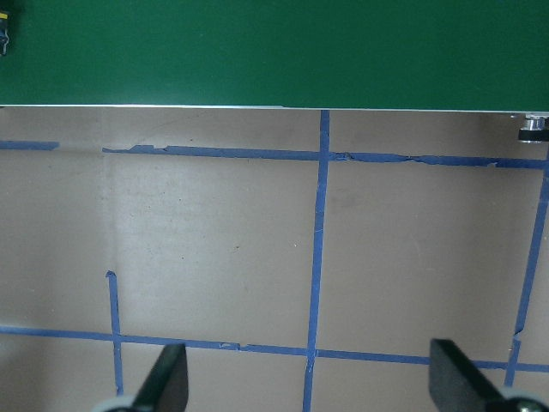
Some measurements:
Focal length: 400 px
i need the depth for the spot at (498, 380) 47.9 centimeters.
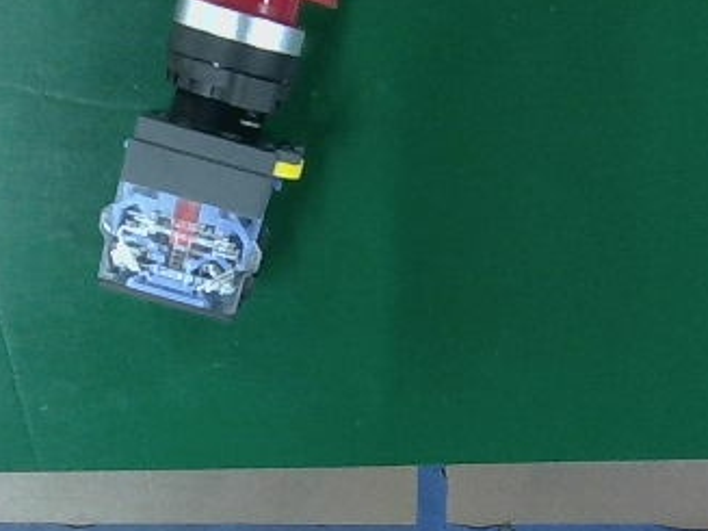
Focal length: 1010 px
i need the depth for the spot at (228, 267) 23.1 centimeters.
